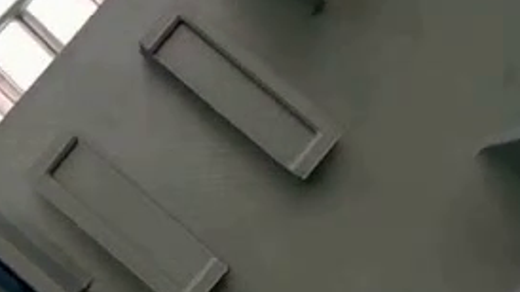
how wide is the grey holder block near [226, 76], more than 1.4 inches? Yes or no?
No.

Need to know how long the grey holder block near [226, 76] is before moving on. Round it.
Approx. 2 inches.

